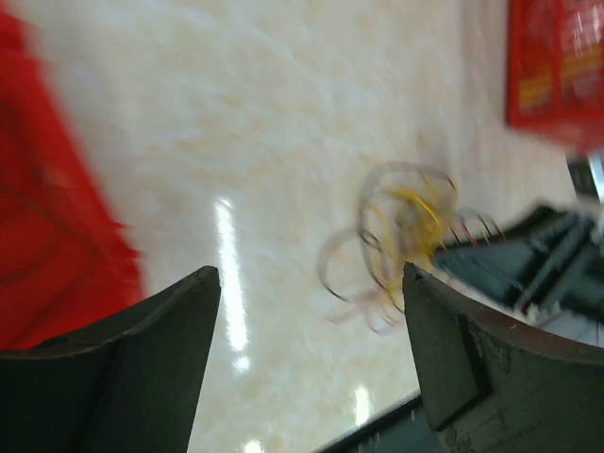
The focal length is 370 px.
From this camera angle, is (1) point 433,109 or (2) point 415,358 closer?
(2) point 415,358

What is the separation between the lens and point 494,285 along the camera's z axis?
0.335 m

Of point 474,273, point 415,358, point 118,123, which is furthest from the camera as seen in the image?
point 474,273

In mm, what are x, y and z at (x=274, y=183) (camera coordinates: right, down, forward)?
(-26, -35, 296)

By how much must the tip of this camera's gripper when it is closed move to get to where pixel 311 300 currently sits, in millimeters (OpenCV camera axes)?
(3, 45, 171)

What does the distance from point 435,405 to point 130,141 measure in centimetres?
22.5

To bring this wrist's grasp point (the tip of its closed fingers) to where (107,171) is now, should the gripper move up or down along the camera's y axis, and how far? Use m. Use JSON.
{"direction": "up", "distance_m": 0.054}

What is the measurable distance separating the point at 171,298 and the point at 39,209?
15.6 cm

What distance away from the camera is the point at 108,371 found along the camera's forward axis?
2.69 inches

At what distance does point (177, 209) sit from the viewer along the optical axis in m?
0.253

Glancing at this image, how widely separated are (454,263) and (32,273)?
0.324m

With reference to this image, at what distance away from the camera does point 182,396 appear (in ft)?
0.348

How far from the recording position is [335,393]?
0.338 metres

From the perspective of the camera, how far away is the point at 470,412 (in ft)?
0.275

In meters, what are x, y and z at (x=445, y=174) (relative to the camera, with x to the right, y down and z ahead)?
(0.161, -0.061, 0.426)

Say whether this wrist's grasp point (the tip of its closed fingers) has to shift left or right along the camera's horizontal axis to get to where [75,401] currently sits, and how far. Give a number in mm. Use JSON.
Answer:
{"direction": "left", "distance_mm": 39}

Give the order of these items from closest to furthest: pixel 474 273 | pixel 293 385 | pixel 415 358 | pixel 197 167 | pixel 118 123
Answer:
1. pixel 415 358
2. pixel 118 123
3. pixel 197 167
4. pixel 293 385
5. pixel 474 273

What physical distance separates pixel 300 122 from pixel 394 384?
28.2cm

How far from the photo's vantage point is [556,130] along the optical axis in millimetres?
465

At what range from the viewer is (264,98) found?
0.289 metres

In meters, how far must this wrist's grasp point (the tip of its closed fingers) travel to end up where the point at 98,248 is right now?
0.150

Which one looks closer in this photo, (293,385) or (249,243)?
(249,243)

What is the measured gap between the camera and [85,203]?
0.221 metres

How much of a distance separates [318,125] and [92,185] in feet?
0.598

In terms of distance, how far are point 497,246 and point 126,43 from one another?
329 mm

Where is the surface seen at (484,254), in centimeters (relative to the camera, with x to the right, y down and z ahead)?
(16.1, 2.5, 33.2)

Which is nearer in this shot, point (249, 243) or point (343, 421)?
point (249, 243)
